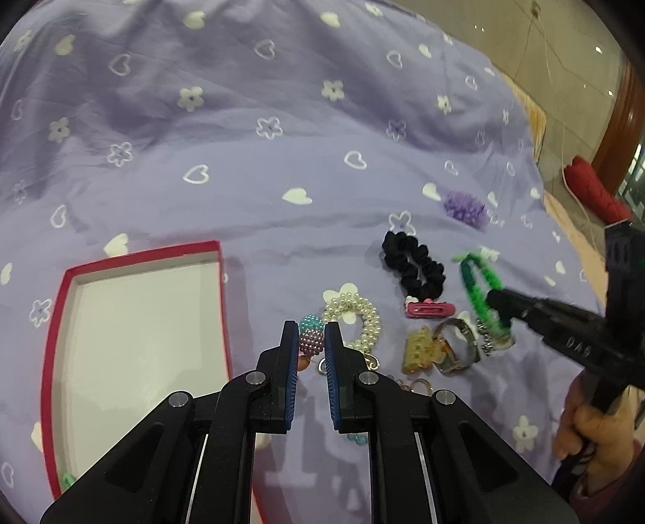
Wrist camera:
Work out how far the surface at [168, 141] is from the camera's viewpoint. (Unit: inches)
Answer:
Close to 11.9 in.
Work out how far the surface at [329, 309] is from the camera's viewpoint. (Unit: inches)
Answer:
Close to 9.1 in.
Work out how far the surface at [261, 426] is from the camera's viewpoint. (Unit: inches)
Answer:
Close to 2.5 in.
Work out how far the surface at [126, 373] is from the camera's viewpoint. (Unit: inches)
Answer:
Close to 6.4 in.
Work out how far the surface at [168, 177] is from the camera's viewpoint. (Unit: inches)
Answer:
Close to 11.4 in.
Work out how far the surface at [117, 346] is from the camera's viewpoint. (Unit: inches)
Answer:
Close to 6.9 in.
